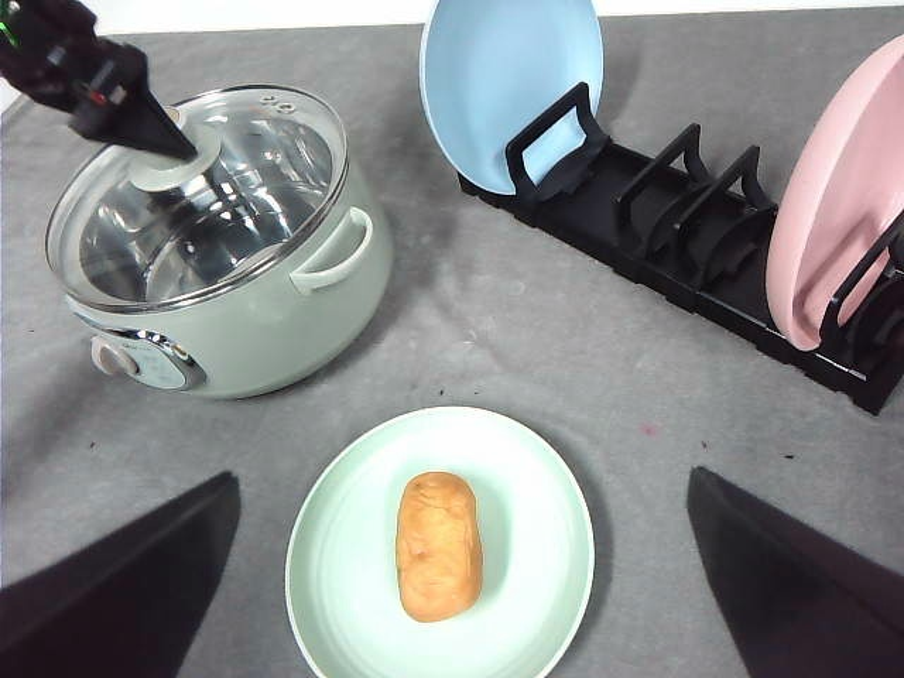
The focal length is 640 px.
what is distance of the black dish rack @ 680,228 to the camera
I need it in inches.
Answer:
~18.1 in
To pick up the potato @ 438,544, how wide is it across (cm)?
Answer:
~5.0 cm
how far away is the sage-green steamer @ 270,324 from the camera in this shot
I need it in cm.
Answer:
~45.3 cm
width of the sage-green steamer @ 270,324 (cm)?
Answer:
~22.6 cm
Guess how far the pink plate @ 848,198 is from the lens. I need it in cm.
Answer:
~44.7 cm
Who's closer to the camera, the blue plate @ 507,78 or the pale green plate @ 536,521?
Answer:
the pale green plate
